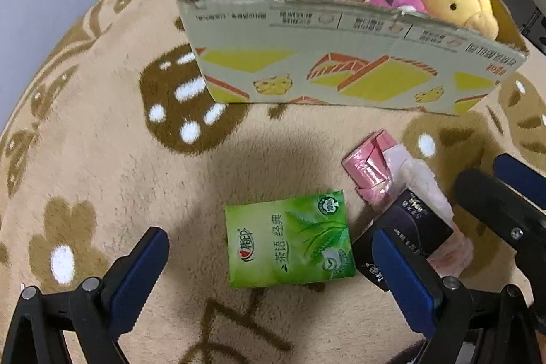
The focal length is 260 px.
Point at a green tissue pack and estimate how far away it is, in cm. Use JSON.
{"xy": [298, 239], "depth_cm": 13.9}
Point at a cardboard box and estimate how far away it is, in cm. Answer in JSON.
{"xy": [294, 50], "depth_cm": 13.9}
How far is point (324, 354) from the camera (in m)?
0.142
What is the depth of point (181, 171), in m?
0.188
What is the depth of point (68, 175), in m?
0.182
